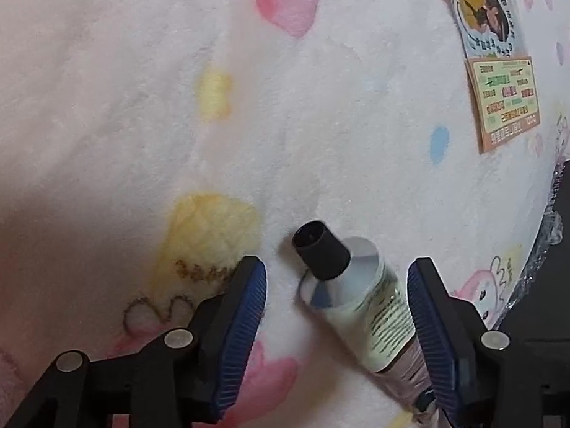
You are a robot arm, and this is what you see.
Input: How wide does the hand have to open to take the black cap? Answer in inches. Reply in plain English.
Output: Edge to edge, the black cap spans 0.5in.
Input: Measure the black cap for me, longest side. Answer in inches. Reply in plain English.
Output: The longest measurement of the black cap is around 0.8in.
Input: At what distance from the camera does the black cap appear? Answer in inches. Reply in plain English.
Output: The depth at the black cap is 4.8in.
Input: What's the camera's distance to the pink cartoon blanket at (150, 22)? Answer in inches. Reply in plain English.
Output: From where the picture was taken, the pink cartoon blanket is about 3.7in away.
